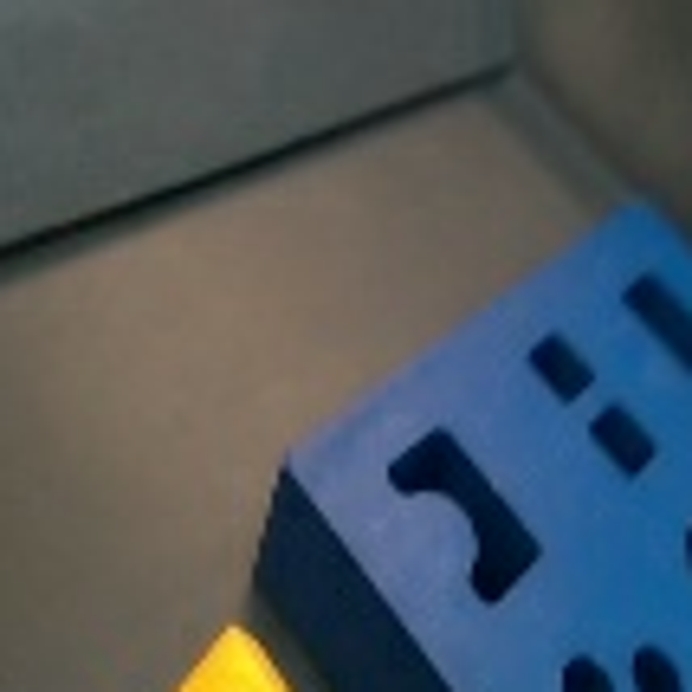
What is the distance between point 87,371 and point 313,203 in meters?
0.13

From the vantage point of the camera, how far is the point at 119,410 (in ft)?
1.28

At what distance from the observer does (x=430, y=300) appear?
46.9 cm

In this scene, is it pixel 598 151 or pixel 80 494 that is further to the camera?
pixel 598 151

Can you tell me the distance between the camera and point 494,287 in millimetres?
487

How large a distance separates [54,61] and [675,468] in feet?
0.91

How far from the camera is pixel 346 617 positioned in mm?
331

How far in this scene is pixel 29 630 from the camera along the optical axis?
13.20 inches

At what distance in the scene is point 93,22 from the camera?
434 mm

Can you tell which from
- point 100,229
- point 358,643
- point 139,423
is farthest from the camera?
point 100,229

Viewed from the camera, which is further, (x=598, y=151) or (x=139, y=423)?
(x=598, y=151)

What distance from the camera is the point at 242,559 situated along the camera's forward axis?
0.37 m

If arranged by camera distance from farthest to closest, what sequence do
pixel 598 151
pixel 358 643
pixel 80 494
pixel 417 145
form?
pixel 598 151, pixel 417 145, pixel 80 494, pixel 358 643

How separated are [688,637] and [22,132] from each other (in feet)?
0.95

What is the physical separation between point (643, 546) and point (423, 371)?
0.09m

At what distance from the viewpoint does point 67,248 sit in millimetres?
428

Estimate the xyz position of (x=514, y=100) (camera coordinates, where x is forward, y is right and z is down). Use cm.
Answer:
(58.2, 9.9, -10.8)

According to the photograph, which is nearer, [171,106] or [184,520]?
[184,520]

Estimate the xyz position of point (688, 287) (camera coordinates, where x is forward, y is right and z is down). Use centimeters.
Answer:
(44.3, 15.5, -2.0)

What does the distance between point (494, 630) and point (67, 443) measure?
16.3 centimetres

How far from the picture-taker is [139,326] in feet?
1.36

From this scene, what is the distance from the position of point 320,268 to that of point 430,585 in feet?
0.55

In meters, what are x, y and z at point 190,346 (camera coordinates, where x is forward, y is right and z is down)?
(0.417, -0.061, 0.000)
